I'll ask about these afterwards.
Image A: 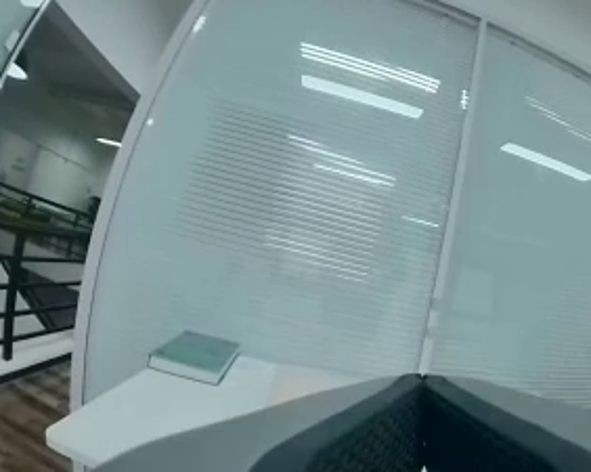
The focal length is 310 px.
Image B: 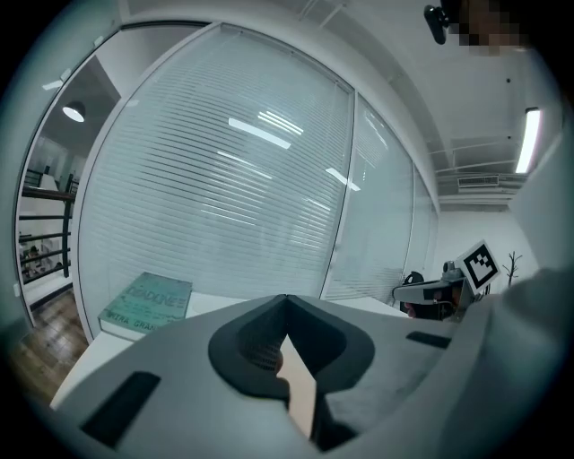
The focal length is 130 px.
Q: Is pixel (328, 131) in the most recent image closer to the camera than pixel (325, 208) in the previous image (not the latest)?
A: yes
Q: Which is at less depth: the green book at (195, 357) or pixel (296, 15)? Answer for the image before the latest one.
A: the green book at (195, 357)
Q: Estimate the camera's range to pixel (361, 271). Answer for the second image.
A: approx. 30.3 inches
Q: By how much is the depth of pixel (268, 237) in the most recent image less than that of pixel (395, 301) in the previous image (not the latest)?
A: 18.0 inches
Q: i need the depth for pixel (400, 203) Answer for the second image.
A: approx. 38.9 inches
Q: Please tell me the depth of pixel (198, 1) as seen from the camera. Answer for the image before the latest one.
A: approx. 43.7 inches
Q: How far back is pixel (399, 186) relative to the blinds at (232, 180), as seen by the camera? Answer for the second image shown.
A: approx. 21.1 inches
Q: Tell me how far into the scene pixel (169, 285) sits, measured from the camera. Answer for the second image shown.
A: approx. 12.2 inches
